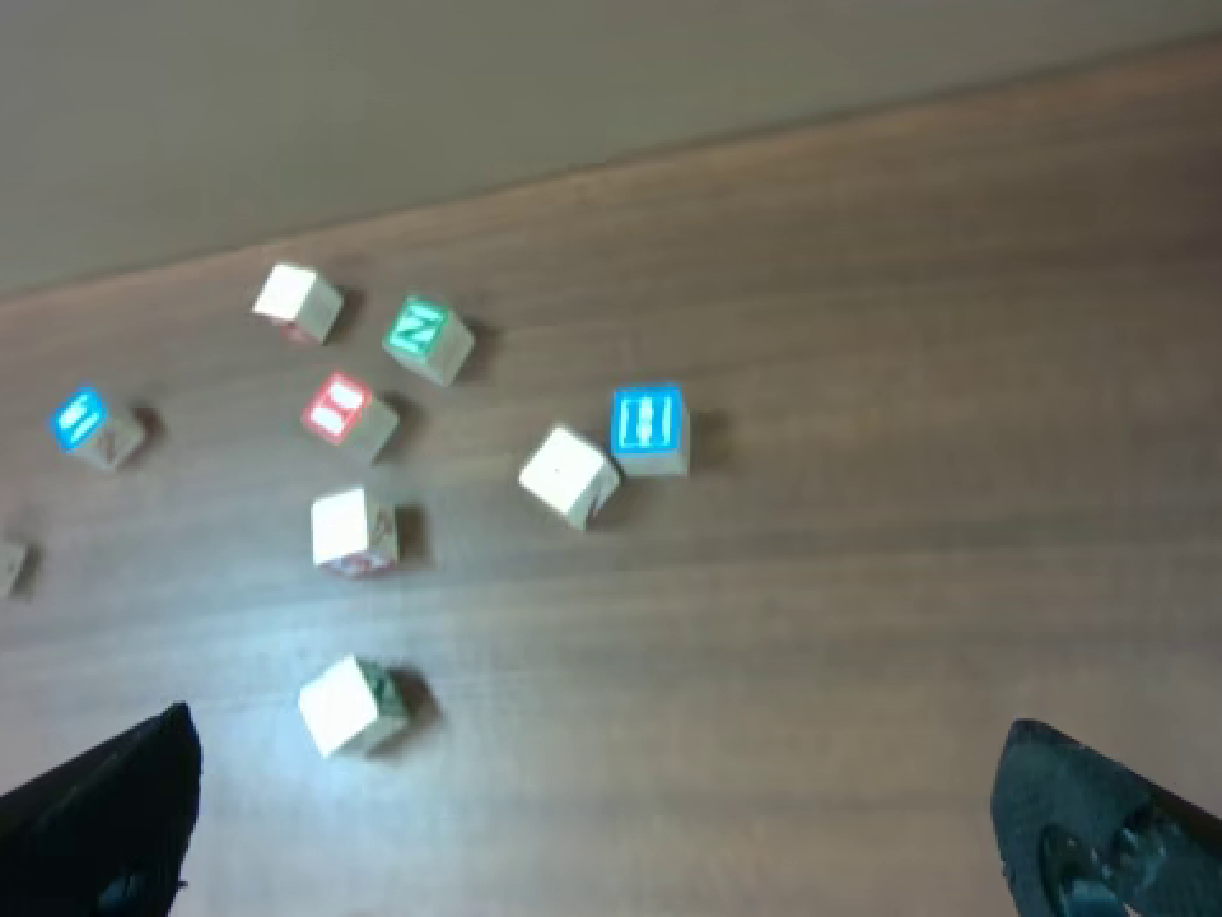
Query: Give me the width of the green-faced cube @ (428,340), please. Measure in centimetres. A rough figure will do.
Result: about 4 centimetres
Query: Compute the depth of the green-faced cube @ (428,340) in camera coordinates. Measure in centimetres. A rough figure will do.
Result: about 42 centimetres
